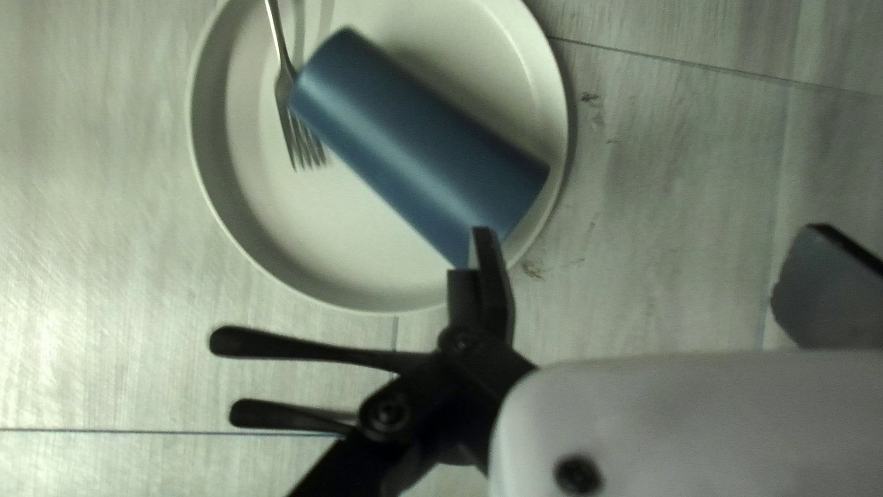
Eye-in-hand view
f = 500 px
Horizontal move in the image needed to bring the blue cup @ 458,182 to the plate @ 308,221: left.
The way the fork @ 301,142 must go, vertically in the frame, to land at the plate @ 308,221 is down.
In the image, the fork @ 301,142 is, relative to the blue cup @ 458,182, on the left.
